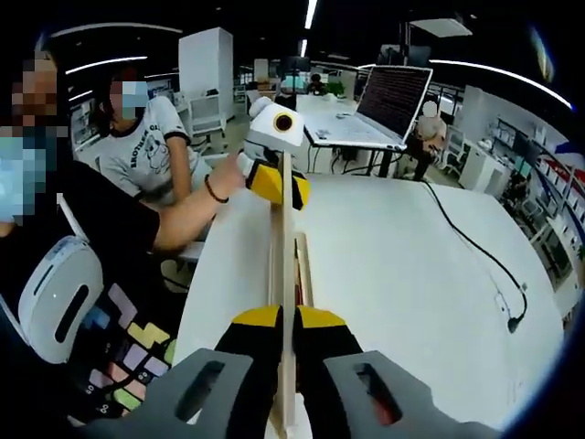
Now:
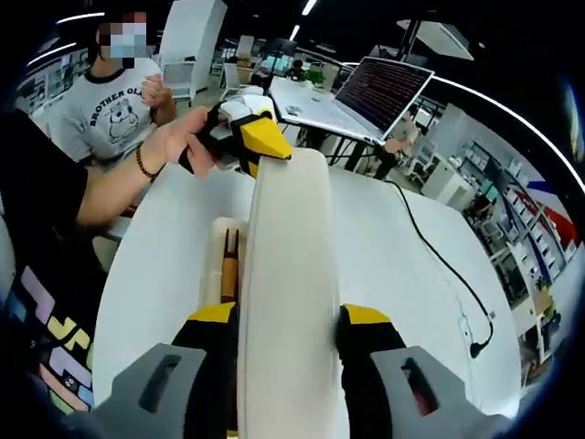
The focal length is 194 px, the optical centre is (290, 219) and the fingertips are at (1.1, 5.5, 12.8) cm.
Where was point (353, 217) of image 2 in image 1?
[388, 218]
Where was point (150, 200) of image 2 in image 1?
[220, 224]
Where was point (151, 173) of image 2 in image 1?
[223, 199]
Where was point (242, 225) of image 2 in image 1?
[298, 236]
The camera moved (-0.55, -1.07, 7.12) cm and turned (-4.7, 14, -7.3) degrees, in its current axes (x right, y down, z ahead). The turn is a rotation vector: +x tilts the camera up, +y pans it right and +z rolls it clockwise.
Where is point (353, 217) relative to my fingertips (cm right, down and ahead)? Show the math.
Match in image 1: (388, 218)
Lens distortion: too large to triangulate
Depth ≈ 35.4 cm
Right of the camera ≈ 12.0 cm
Down from the camera ≈ -0.4 cm
Offset = (right, down, depth) - fingertips = (12.0, -0.4, 35.4) - (1.1, 5.5, 12.8) = (10.9, -5.9, 22.6) cm
Between the fingers? no
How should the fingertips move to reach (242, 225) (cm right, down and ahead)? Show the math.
Match in image 1: (298, 236)
Lens distortion: small
With the camera's turn undone = (298, 236) rotated by (4.7, -14, 7.3) degrees = (249, 218)
Disparity in x = 249 - 242 = 7 px, too small to triangulate
Depth ≈ 24.6 cm
Right of the camera = (x - centre x) * depth / focal length = (242 - 290) * 24.6 / 194 = -6.1 cm
Down from the camera = (y - centre y) * depth / focal length = (225 - 219) * 24.6 / 194 = 0.8 cm
Offset = (right, down, depth) - fingertips = (-6.1, 0.8, 24.6) - (1.1, 5.5, 12.8) = (-7.2, -4.7, 11.8) cm
Between the fingers? no
